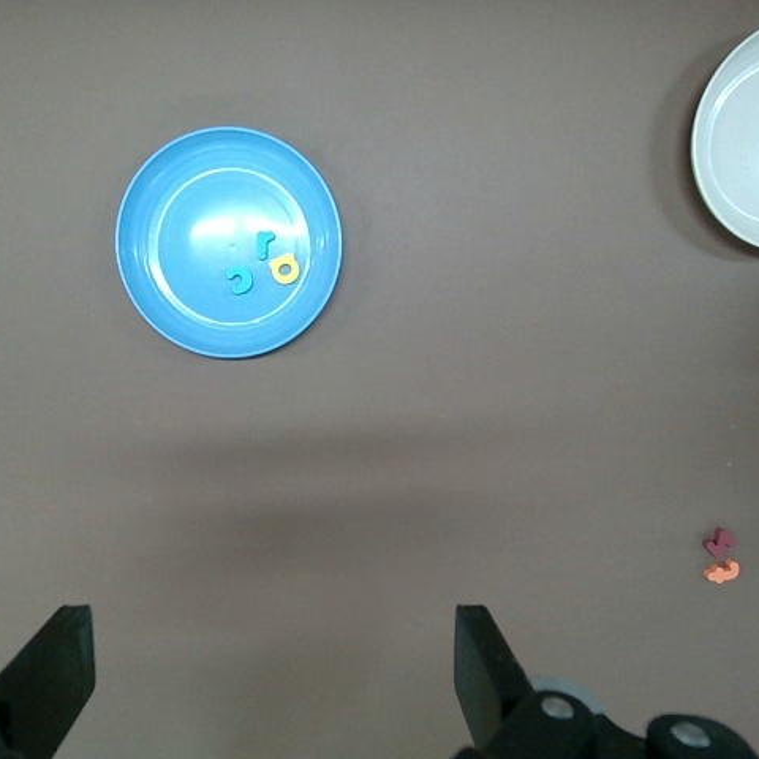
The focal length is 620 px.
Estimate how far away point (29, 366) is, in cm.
56.9
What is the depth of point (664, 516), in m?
0.593
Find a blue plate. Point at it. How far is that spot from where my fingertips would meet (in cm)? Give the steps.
Where the fingertips would meet: pixel (276, 618), depth ≈ 16.4 cm
Blue plate: pixel (226, 222), depth ≈ 54.4 cm
Ahead = object depth - fingertip depth = 54.4 - 16.4 = 38.0 cm
Right of the fingertips ≈ -6.8 cm
Down from the fingertips ≈ -20.8 cm
Straight-line distance = √(ahead² + right² + down²) = √(38.0² + (-6.8)² + (-20.8)²) = 43.9 cm
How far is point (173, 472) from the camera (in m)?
0.584
